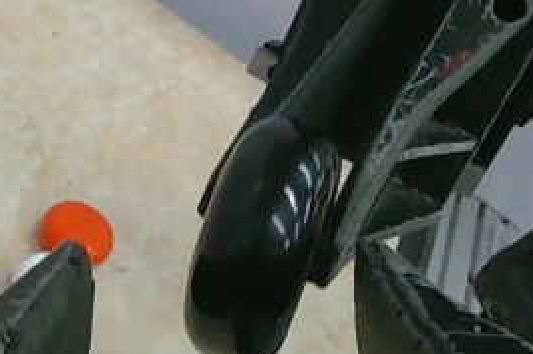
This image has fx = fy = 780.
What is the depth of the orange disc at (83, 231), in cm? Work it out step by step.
Actual span ≈ 4.8 cm
Endpoints: (42, 218), (114, 241)
Span in the image = √((114 − 42)² + (241 − 218)²) = 76 px
Distance from the camera = focal length × actual span / span in the image = 780 × 4.8 / 76 = 49.3 cm
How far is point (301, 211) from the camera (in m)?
0.142
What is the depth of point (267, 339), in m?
0.142
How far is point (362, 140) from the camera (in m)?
0.171
